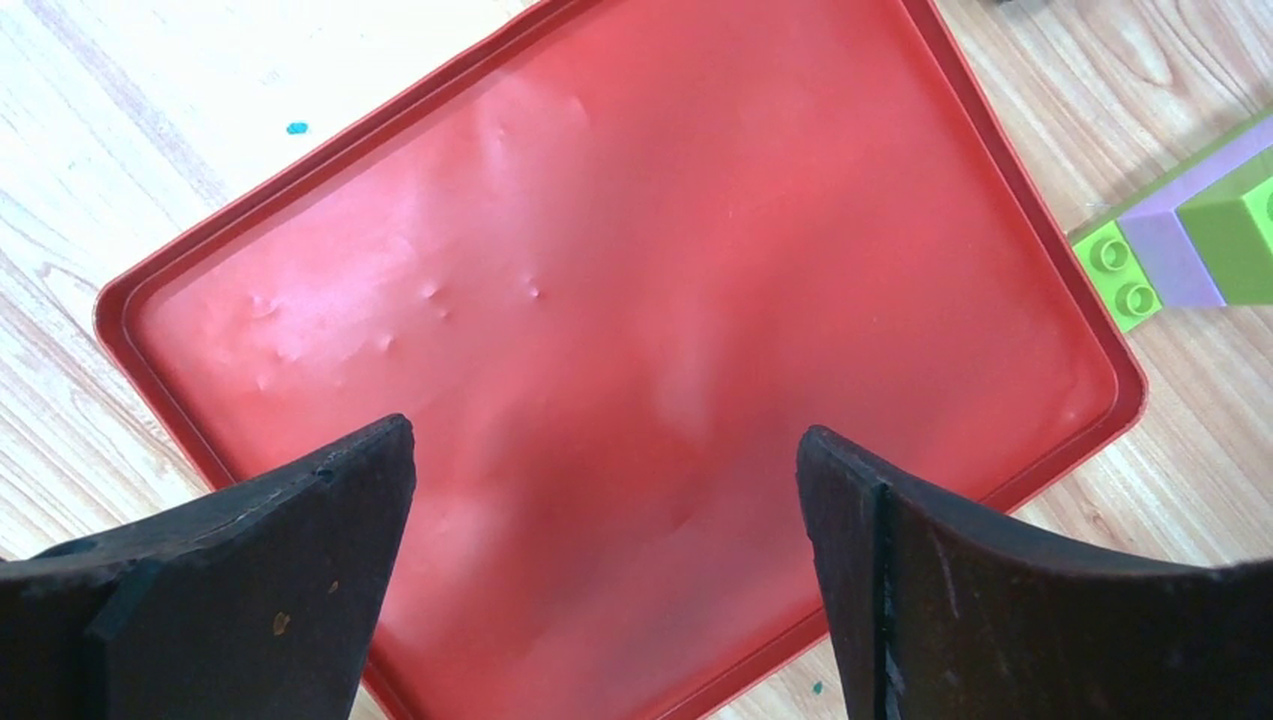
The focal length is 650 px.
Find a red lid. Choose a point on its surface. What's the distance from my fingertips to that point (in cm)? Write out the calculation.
Where the fingertips would meet: at (604, 434), depth ~ 14.9 cm
Red lid: at (677, 239), depth ~ 19.2 cm
Forward = object depth - fingertip depth = 19.2 - 14.9 = 4.3 cm
Right of the fingertips ~ 2.0 cm
Down from the fingertips ~ -5.3 cm
Total distance = sqrt(forward**2 + right**2 + down**2) = sqrt(4.3**2 + 2.0**2 + (-5.3)**2) = 7.1 cm
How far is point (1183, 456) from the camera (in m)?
0.208
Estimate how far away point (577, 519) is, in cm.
19.6
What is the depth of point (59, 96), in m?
0.180
